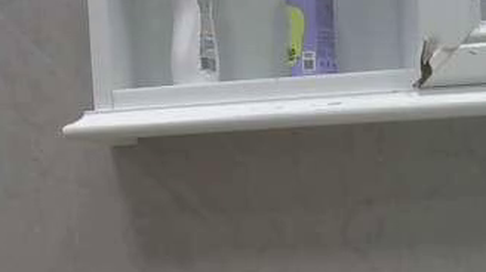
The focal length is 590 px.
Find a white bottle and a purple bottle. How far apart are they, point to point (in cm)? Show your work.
White bottle: at (193, 9), depth ~ 40.4 cm
Purple bottle: at (310, 11), depth ~ 40.1 cm
Gap in the image plane ~ 8.0 cm
Depth gap = 40.4 - 40.1 = 0.3 cm
Straight-line distance = sqrt(gap in the image plane**2 + depth gap**2) = sqrt(8.0**2 + 0.3**2) = 8.0 cm
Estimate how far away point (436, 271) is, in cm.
45.1
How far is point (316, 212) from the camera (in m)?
0.458
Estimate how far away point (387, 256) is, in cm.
45.5
